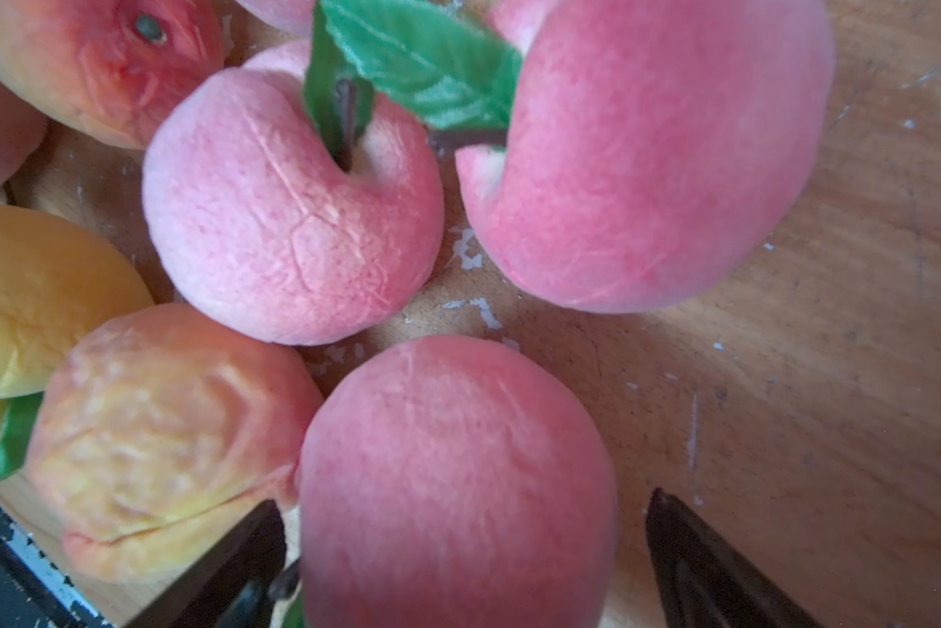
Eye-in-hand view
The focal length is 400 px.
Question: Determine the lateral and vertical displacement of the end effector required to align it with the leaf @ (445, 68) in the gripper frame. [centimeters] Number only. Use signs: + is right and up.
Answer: [-0.5, +9.0]

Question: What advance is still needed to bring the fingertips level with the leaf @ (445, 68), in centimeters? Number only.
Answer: 2.5

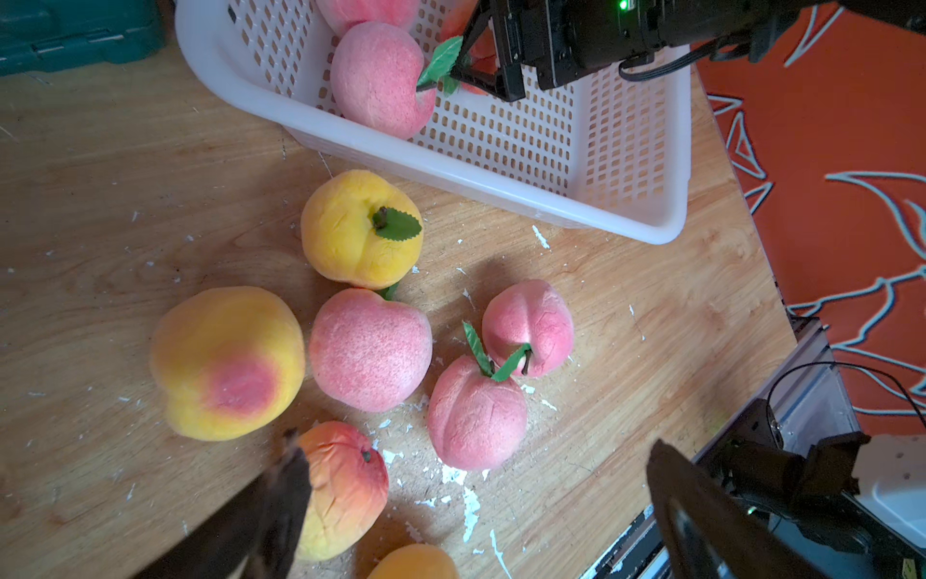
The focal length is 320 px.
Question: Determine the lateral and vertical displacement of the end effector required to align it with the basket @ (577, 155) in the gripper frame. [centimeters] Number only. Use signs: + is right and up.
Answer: [+12.2, +4.0]

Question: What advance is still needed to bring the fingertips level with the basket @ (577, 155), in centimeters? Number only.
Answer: 32.0

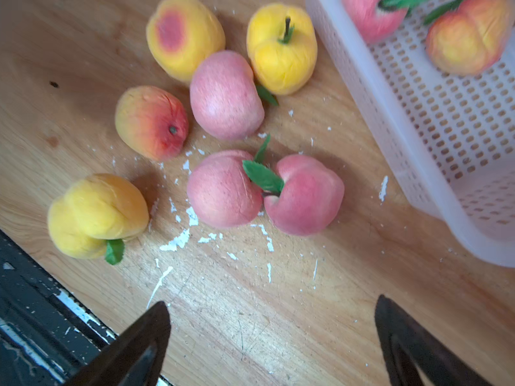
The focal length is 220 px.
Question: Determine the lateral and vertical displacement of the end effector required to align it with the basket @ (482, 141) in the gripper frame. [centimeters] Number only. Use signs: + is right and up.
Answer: [+23.8, +2.3]

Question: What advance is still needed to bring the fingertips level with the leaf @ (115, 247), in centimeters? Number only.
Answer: 9.8

